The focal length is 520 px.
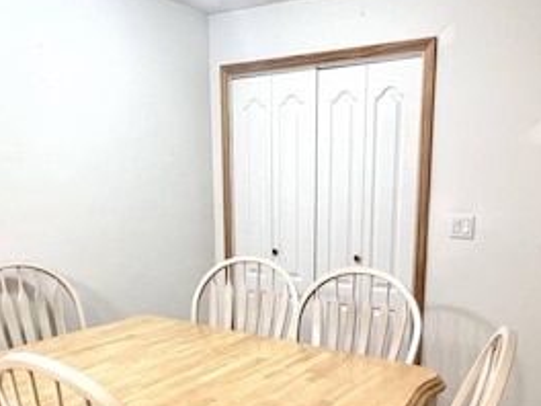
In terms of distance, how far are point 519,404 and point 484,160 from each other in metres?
1.13

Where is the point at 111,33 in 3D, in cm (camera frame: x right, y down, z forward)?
(-73, -75, 266)

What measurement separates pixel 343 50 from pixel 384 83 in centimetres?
27

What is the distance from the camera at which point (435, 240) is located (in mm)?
2495

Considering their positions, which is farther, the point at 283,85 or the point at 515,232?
the point at 283,85

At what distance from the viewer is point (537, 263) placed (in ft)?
7.37

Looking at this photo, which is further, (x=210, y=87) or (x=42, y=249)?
(x=210, y=87)

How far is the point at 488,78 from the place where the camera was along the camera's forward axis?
2395 mm

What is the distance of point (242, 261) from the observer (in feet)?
7.27

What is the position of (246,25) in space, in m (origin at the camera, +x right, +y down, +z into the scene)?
(-0.12, -0.92, 3.11)

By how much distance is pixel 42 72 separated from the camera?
7.72 feet

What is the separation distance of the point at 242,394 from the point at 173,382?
224mm

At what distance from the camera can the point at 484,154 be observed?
7.83 ft

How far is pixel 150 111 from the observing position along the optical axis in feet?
9.38

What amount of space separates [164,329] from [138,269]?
801mm

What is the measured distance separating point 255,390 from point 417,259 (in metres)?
1.40

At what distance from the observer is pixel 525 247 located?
2.28 metres

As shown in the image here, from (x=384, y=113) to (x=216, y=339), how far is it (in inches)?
56.4

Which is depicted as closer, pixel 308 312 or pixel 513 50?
pixel 513 50

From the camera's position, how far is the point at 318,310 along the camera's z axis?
200 centimetres

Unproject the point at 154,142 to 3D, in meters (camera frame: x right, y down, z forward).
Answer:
(-0.60, -0.28, 2.88)
